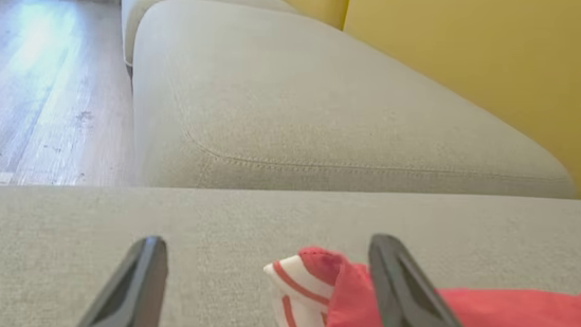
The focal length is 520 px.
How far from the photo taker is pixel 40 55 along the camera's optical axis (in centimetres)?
195.7

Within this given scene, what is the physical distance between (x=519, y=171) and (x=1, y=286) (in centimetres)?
62.1

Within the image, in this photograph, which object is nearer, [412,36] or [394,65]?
[394,65]

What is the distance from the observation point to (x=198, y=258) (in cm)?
28.0

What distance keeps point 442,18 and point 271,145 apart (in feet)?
2.351

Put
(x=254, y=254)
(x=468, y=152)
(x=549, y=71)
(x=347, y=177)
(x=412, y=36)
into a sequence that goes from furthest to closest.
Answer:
(x=412, y=36) → (x=549, y=71) → (x=468, y=152) → (x=347, y=177) → (x=254, y=254)

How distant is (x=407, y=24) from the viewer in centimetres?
127.4

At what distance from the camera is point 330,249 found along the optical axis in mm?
316

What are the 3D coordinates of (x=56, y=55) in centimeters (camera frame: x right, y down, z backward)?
(-90.4, -41.7, -199.4)

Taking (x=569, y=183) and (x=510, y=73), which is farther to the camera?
(x=510, y=73)

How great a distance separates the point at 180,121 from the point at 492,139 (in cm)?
41.6

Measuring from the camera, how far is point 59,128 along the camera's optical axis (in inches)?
53.76

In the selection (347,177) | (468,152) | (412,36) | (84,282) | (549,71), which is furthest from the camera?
(412,36)

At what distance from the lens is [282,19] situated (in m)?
1.302

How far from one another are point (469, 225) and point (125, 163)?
0.995 meters

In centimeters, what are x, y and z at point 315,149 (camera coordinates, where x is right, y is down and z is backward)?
(2.9, -1.5, -59.4)

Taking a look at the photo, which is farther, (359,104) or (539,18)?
(539,18)

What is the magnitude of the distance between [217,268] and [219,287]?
1.9cm

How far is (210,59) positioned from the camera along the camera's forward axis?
0.832m

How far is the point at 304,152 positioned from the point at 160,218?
0.933ft

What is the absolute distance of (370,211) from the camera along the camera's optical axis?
1.257ft

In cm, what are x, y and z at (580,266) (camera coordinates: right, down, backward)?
(19.7, 7.0, -35.3)

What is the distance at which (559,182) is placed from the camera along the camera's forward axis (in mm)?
713
